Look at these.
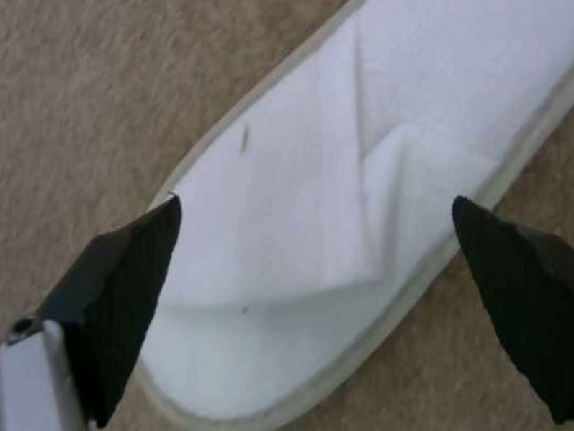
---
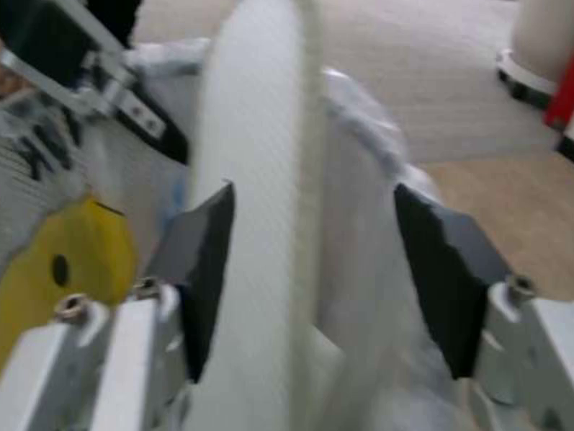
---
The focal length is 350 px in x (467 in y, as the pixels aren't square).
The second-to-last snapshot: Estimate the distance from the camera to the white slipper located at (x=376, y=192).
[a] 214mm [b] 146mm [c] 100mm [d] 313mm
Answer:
b
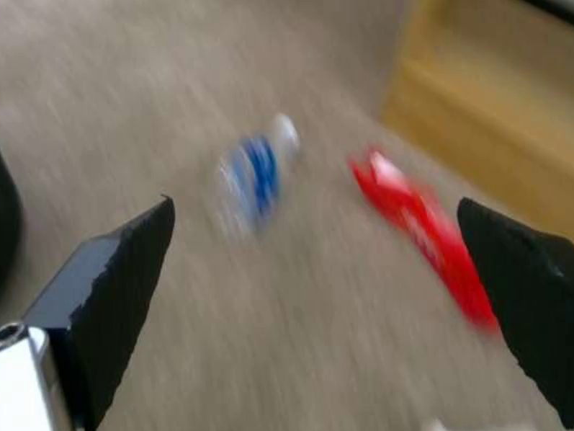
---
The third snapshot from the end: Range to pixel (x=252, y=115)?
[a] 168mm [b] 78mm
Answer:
a
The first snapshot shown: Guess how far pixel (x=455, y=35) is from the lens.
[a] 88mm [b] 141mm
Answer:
b
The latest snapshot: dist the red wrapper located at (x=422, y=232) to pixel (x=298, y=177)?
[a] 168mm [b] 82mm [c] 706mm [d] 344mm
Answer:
a
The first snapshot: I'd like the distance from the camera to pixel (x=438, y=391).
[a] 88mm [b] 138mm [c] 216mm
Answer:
b
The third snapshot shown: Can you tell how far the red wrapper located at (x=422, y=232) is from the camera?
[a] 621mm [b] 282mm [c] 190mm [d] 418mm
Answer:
d
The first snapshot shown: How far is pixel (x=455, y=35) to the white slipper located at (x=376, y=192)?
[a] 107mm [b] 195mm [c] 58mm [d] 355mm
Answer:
c
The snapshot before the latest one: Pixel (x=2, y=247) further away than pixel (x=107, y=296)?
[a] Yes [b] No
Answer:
b
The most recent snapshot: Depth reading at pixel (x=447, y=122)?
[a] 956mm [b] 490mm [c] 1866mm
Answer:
b
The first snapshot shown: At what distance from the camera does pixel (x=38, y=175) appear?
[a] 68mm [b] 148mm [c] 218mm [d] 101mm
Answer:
c
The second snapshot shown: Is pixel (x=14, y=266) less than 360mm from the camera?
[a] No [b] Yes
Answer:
b
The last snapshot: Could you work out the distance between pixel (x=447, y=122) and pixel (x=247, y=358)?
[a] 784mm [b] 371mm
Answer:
b
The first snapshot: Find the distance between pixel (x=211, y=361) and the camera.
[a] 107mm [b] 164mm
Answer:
b
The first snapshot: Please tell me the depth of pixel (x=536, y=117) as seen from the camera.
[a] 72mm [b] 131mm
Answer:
b
